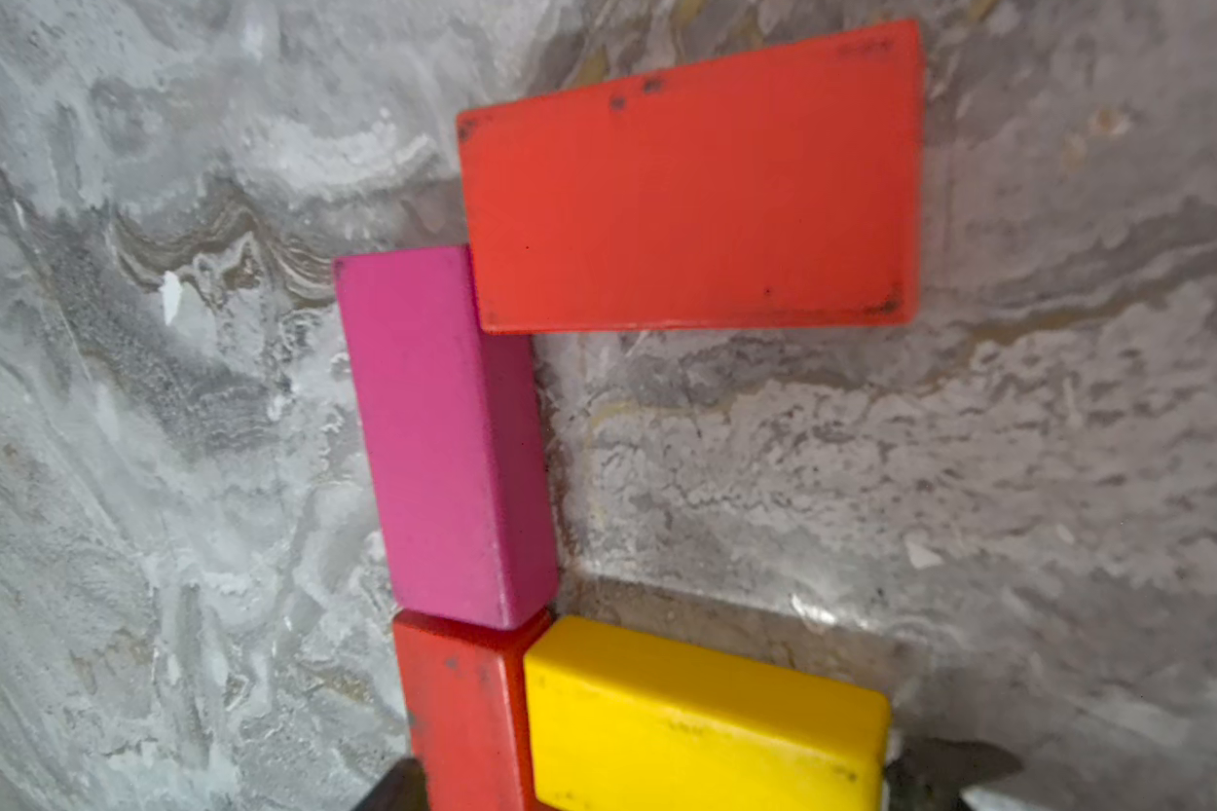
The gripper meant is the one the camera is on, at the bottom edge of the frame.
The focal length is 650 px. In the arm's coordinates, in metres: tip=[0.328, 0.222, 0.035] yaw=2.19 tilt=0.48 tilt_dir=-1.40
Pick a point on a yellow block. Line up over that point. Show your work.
Yellow block: pixel (717, 755)
Going straight down, the gripper lands at: (692, 757)
Error right in the image ≈ 0.005 m
Error up in the image ≈ 0.002 m
Image right, in the arm's axes = (cos(yaw), sin(yaw)) = (cos(2.19), sin(2.19)) = (-0.580, 0.814)
Image up, in the arm's axes = (-sin(yaw), cos(yaw)) = (-0.814, -0.580)
Move = error right · image right + error up · image up = 0.005 · (-0.580, 0.814) + 0.002 · (-0.814, -0.580) = (-0.005, 0.003) m
New position = tip + move = (0.328, 0.222) + (-0.005, 0.003) = (0.323, 0.225) m
Distance to move = √((-0.005)² + 0.003²) = 0.006 m
Lined up to begin with (within 0.02 m)? 0.006 < 0.02, so yes
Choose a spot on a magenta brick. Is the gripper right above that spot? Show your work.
Magenta brick: pixel (444, 378)
Going straight down, the gripper lands at: (692, 757)
Error right in the image ≈ -0.041 m
Error up in the image ≈ 0.054 m
Image right, in the arm's axes = (cos(yaw), sin(yaw)) = (cos(2.19), sin(2.19)) = (-0.580, 0.814)
Image up, in the arm's axes = (-sin(yaw), cos(yaw)) = (-0.814, -0.580)
Move = error right · image right + error up · image up = -0.041 · (-0.580, 0.814) + 0.054 · (-0.814, -0.580) = (-0.020, -0.065) m
New position = tip + move = (0.328, 0.222) + (-0.020, -0.065) = (0.308, 0.157) m
Distance to move = √((-0.020)² + (-0.065)²) = 0.068 m
Lined up (within 0.02 m)? 0.068 ≥ 0.02, so no
